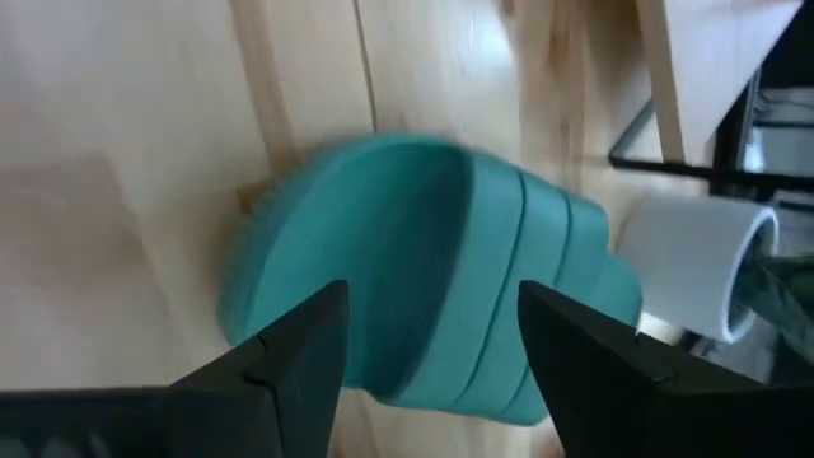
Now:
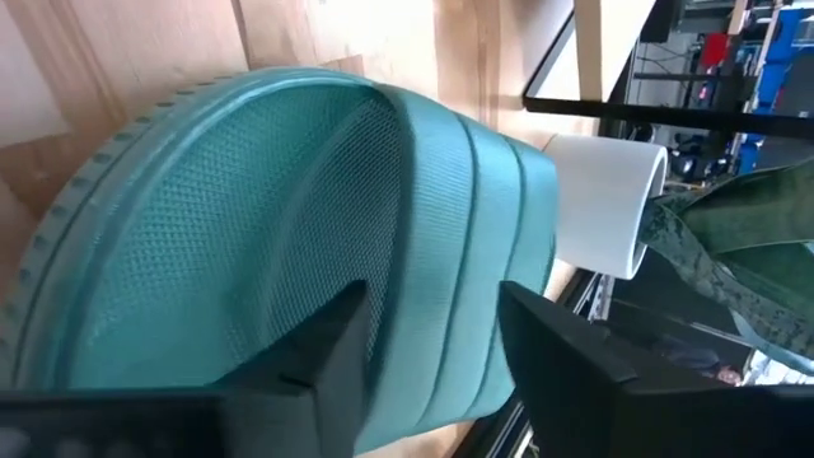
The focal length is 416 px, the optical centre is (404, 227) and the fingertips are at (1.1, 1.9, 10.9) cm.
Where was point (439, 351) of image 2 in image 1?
[479, 347]
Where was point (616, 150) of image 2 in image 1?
[711, 209]
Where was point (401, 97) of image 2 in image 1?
[471, 153]
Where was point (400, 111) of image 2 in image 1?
[467, 164]
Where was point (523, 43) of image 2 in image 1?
[610, 109]
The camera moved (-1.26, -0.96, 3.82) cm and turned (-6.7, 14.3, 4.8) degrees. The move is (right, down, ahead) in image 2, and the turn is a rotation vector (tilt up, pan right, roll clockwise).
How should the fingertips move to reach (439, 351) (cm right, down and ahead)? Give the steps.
Same point in image 1: (479, 347)
Lens distortion: small
Corrected for the turn = (479, 347) rotated by (6.7, -14.3, -4.8) degrees = (381, 292)
Shift in y = 292 - 351 = -59 px
Pixels from centre = 292 - 227 = 65 px
Depth = (focal length × move down - pixels from centre × move ahead) / shift = (416 × (-0.96) - 65 × 3.82) / (-59) = (-399.36 - 248.3) / (-59) = -647.66 / (-59) = 11.0 cm
Right of the camera = (x - centre x) × depth / focal length = (439 - 404) × 11.0 / 416 = 0.9 cm
Down from the camera = (y - centre y) × depth / focal length = (351 - 227) × 11.0 / 416 = 3.3 cm
Offset = (right, down, depth) - fingertips = (0.9, 3.3, 11.0) - (1.1, 1.9, 10.9) = (-0.2, 1.4, 0.1) cm
Would closing now pinch that exact spot? maybe
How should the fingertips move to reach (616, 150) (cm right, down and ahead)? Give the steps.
Same point in image 1: (711, 209)
Lens distortion: small
Corrected for the turn = (711, 209) rotated by (6.7, -14.3, -4.8) degrees = (572, 147)
Shift in x = 572 - 616 = -44 px
Pixels from centre = 572 - 404 = 168 px
Depth = (focal length × move right - pixels from centre × move ahead) / shift = (416 × (-1.26) - 168 × 3.82) / (-44) = (-524.16 - 641.76) / (-44) = -1165.92 / (-44) = 26.5 cm
Right of the camera = (x - centre x) × depth / focal length = (616 - 404) × 26.5 / 416 = 13.5 cm
Down from the camera = (y - centre y) × depth / focal length = (150 - 227) × 26.5 / 416 = -4.9 cm
Offset = (right, down, depth) - fingertips = (13.5, -4.9, 26.5) - (1.1, 1.9, 10.9) = (12.4, -6.8, 15.6) cm
Would closing now pinch that exact spot? no
